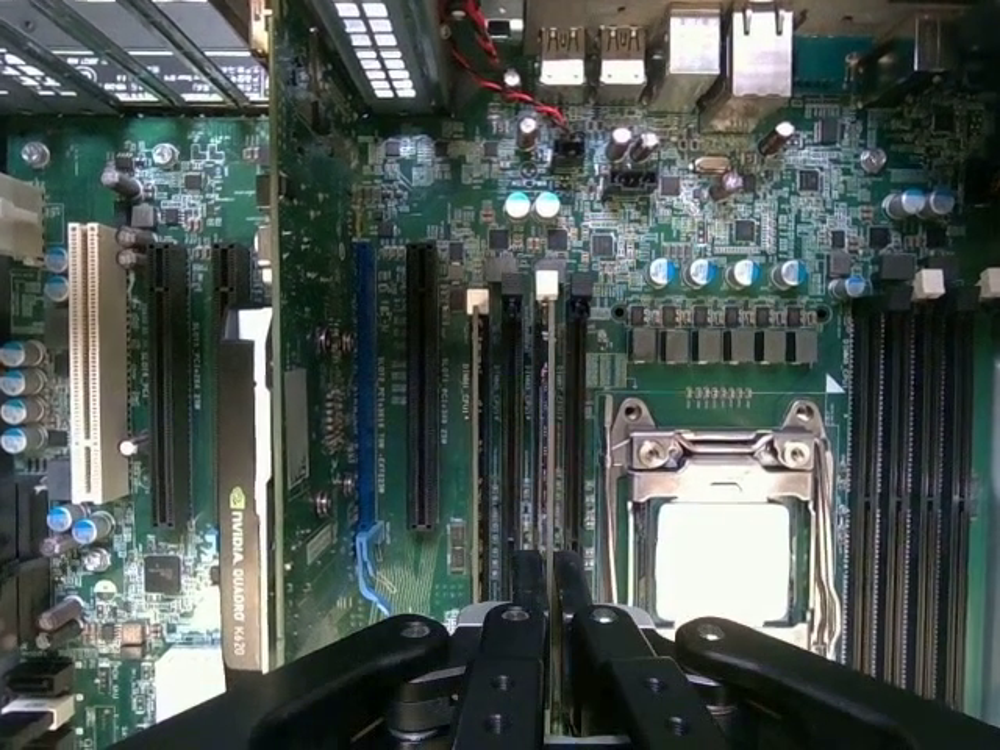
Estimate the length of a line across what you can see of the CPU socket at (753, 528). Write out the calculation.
Real size: about 6.6 cm
Endpoints: (629, 527), (833, 529)
Apparent size = sqrt((833 - 629)^2 + (529 - 527)^2) = 204 px
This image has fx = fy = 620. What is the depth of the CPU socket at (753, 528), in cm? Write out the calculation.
Distance from the camera = focal length * real size / apparent size = 620 * 6.6 / 204 = 20.1 cm
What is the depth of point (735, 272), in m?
0.192
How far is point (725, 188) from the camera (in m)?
0.189
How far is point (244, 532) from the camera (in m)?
0.131
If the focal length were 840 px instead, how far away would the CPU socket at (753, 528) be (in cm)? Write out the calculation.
Distance from the camera = focal length * real size / apparent size = 840 * 6.6 / 204 = 27.2 cm
